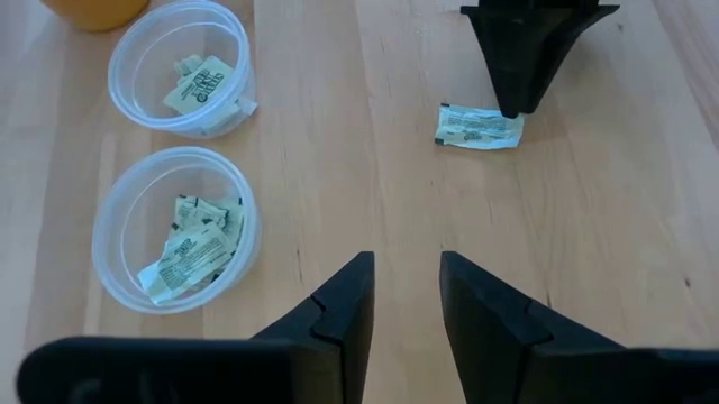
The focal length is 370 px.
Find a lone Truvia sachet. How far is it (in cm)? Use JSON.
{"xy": [479, 125], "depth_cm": 26.9}
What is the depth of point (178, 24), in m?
0.288
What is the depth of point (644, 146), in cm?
25.8
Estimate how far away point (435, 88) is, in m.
0.291
